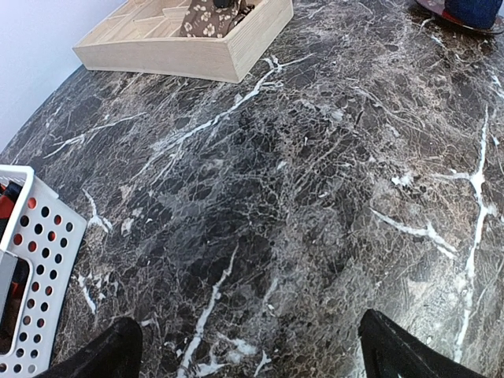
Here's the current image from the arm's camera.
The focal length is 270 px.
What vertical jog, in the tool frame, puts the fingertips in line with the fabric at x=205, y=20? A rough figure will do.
In gripper coordinates, the vertical correction needed to align with the fabric at x=205, y=20 is 15 cm up.
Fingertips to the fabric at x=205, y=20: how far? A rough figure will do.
The distance from the fingertips to the fabric at x=205, y=20 is 28 cm.
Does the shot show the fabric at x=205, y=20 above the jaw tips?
Yes.
